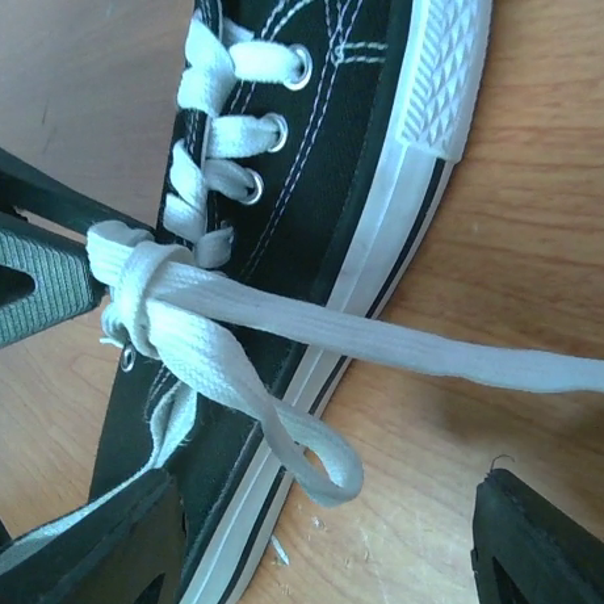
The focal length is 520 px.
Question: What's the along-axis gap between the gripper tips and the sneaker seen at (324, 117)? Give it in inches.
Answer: 2.1 inches

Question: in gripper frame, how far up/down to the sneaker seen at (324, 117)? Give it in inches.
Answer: up by 2.4 inches

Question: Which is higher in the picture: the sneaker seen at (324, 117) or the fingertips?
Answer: the sneaker seen at (324, 117)

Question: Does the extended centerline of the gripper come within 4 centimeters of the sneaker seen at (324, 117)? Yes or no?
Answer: no

